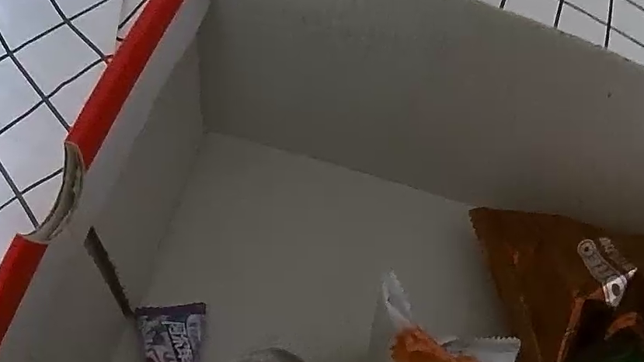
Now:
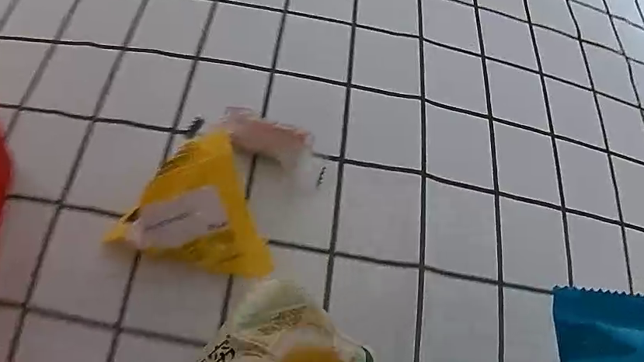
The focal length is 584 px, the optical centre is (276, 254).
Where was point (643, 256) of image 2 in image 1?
out of view
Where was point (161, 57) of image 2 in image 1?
out of view
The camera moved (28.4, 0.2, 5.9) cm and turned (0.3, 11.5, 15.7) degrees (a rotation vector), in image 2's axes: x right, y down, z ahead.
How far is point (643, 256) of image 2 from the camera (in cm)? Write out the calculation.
In image 1: out of view, so can't triangulate
Depth by eye ≈ 25.4 cm
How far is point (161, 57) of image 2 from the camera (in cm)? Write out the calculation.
In image 1: out of view, so can't triangulate
Depth by eye ≈ 27.0 cm
